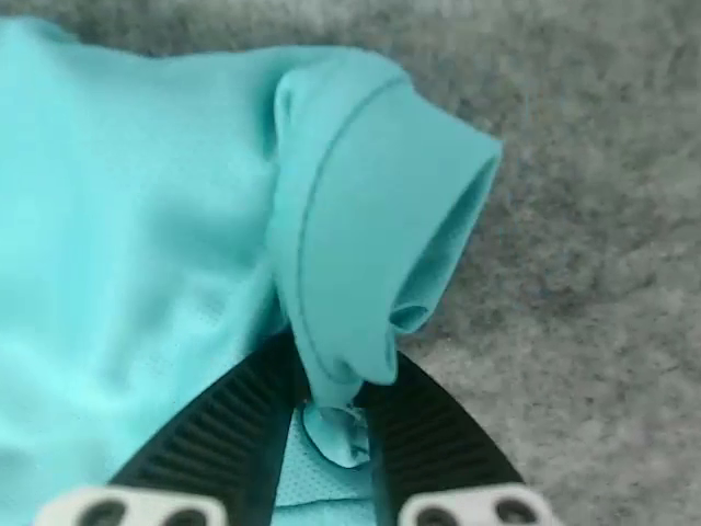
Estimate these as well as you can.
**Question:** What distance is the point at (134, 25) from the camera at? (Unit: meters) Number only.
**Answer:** 0.088

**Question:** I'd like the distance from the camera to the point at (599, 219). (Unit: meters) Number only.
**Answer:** 0.101

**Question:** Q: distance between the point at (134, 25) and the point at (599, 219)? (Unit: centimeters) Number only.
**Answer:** 9.5

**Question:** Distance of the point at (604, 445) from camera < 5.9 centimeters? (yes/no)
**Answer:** no

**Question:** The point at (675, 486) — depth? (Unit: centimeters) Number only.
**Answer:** 13.4

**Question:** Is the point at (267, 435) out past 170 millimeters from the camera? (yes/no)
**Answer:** no

